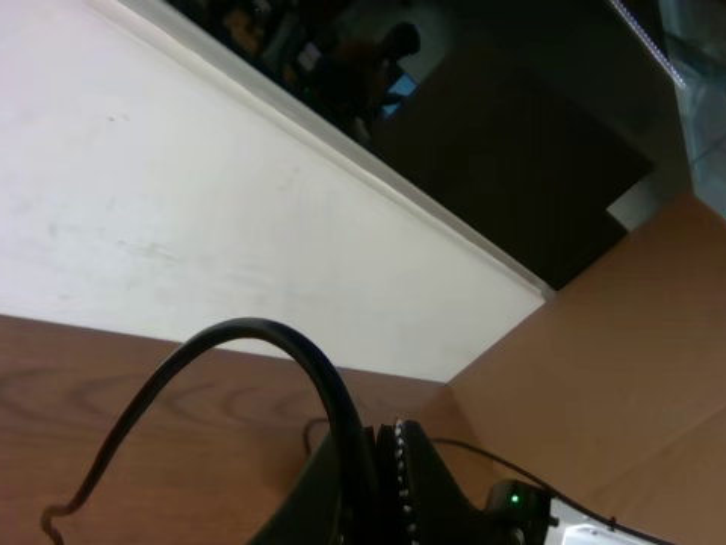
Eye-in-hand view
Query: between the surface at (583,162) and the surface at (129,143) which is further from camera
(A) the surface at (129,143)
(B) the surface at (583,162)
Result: (B)
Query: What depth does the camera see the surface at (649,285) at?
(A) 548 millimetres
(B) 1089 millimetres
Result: (B)
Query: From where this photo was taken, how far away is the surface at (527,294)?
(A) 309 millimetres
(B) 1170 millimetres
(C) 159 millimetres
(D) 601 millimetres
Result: (B)
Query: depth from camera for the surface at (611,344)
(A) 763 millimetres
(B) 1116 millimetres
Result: (B)
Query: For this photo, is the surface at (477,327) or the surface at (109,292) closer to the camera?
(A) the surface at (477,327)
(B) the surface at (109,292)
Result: (B)
